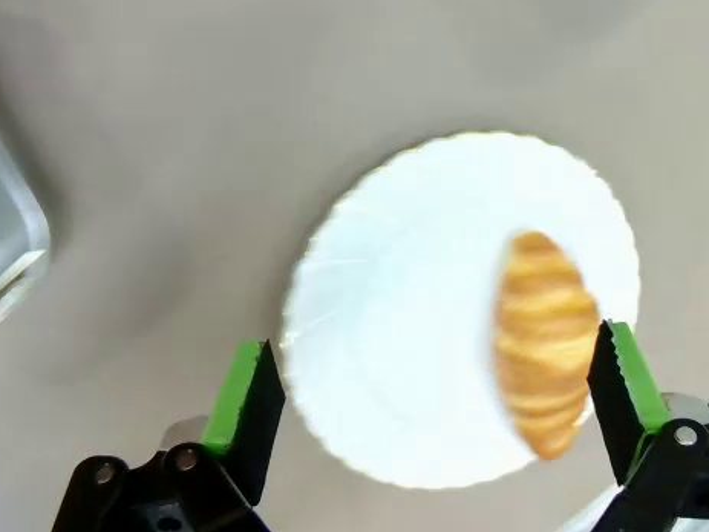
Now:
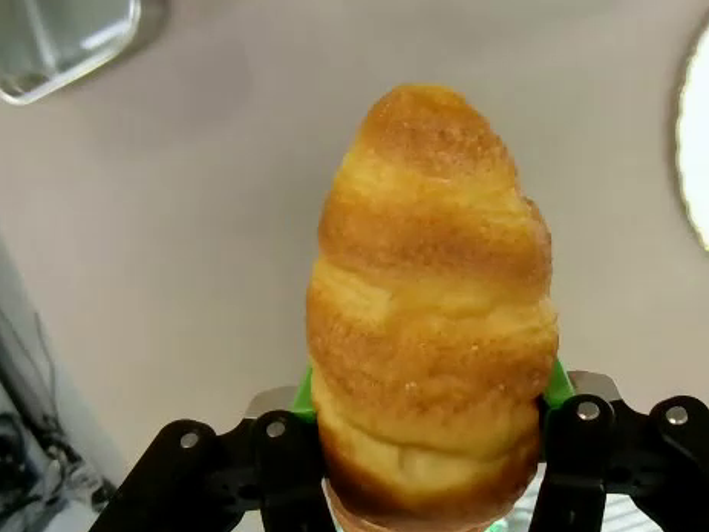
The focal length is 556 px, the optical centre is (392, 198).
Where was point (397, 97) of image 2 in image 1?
moved
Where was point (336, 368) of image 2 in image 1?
moved
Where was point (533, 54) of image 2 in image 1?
[124, 373]
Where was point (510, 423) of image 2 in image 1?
moved
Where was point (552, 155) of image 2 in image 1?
hidden
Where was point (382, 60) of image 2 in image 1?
[6, 413]
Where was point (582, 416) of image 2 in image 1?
on the gripper
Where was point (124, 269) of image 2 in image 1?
out of view
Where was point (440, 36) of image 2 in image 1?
[39, 381]
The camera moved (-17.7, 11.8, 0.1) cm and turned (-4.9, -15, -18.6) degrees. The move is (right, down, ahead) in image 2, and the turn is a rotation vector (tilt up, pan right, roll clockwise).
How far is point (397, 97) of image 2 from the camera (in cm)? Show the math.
In image 1: it moved, so can't triangulate
Estimated depth ~ 10.2 cm
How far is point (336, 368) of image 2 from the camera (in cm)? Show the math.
In image 1: it moved, so can't triangulate
Estimated depth ~ 9.8 cm
